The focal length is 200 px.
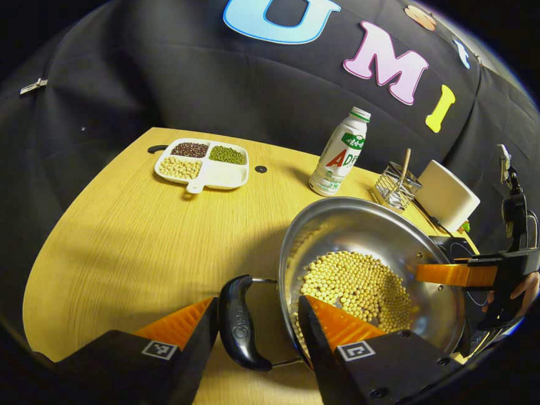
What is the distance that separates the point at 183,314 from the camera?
96 mm

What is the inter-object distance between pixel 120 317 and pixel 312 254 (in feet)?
0.733

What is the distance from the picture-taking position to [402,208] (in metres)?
0.420

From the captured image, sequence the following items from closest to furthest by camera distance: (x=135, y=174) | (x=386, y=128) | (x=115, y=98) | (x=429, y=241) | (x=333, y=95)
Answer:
(x=429, y=241) → (x=135, y=174) → (x=115, y=98) → (x=333, y=95) → (x=386, y=128)

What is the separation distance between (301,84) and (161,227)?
559 mm

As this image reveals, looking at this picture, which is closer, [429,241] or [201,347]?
[201,347]

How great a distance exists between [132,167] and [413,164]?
1.056 metres

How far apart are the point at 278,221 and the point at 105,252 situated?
23.5cm

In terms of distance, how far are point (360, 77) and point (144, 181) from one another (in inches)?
27.18

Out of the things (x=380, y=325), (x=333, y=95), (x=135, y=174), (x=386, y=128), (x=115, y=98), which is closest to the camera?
(x=380, y=325)

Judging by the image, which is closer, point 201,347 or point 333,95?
point 201,347

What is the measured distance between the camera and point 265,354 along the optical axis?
0.432ft

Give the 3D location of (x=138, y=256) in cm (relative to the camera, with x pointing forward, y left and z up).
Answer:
(17.2, 13.9, -6.4)

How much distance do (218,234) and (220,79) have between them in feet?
1.519

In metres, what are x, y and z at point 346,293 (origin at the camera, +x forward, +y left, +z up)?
(0.205, -0.093, -0.121)

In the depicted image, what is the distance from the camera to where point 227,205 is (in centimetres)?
28.3

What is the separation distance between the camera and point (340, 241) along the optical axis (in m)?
0.257

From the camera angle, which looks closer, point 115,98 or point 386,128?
point 115,98

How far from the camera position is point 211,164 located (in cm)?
32.7

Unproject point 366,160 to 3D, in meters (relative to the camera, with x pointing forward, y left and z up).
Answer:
(0.706, -0.379, 0.189)

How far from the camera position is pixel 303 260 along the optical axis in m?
0.220

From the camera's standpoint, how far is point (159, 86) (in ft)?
1.240

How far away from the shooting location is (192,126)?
49.0cm
